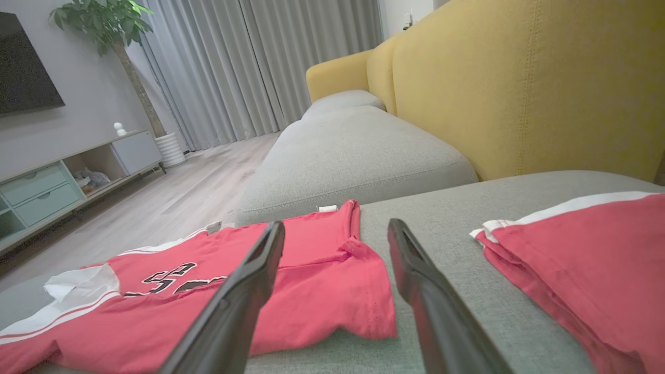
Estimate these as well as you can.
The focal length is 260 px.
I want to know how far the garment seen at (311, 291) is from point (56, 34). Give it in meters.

3.562

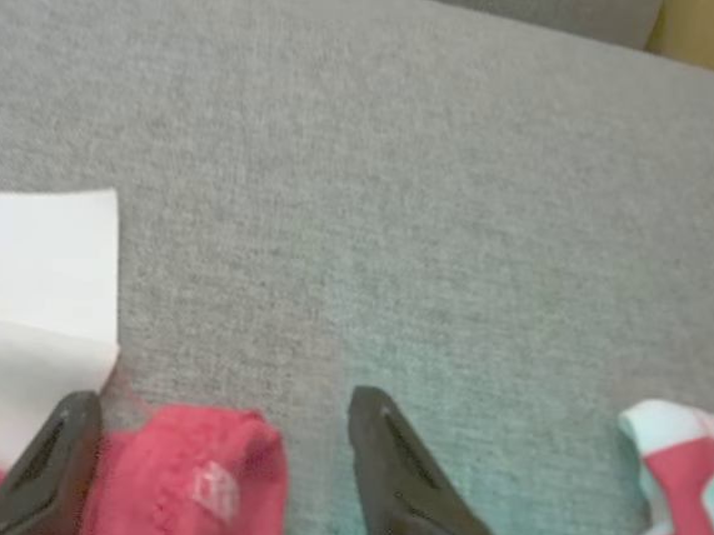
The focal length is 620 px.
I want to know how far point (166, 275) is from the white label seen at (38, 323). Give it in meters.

0.027

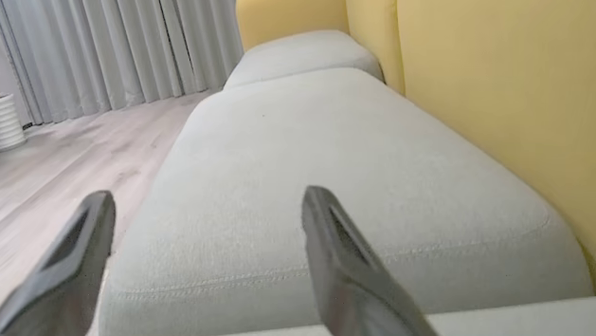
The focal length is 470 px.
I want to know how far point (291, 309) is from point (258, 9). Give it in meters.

2.470

